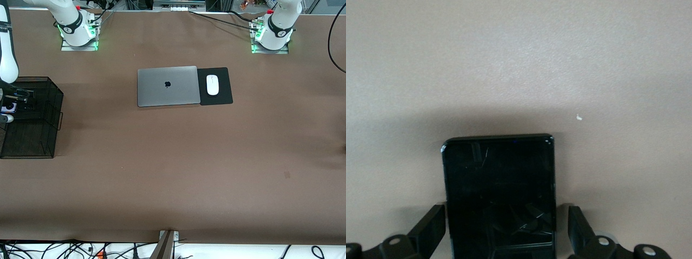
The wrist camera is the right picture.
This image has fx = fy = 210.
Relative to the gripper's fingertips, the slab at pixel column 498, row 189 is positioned 0.1 inches left, 1.1 inches up and 1.1 inches back.
